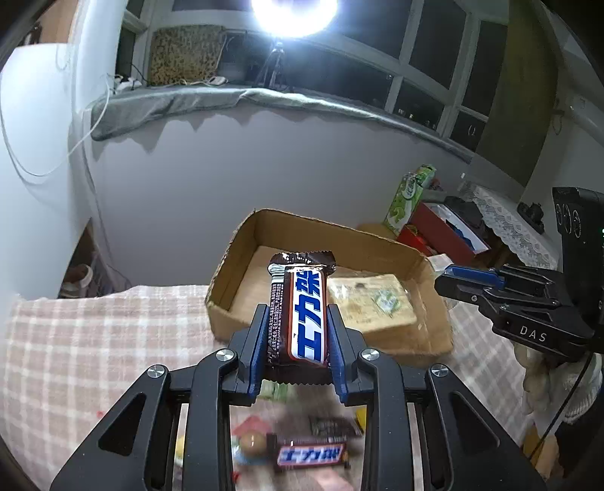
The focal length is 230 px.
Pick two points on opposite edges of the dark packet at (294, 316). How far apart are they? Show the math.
True span ≈ 2.8 cm
Edges: (269, 316), (326, 318)
Span in pixels = √((326 - 269)² + (318 - 316)²) = 57 px
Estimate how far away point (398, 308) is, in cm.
25.0
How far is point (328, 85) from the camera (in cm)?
114.7
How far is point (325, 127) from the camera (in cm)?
59.8
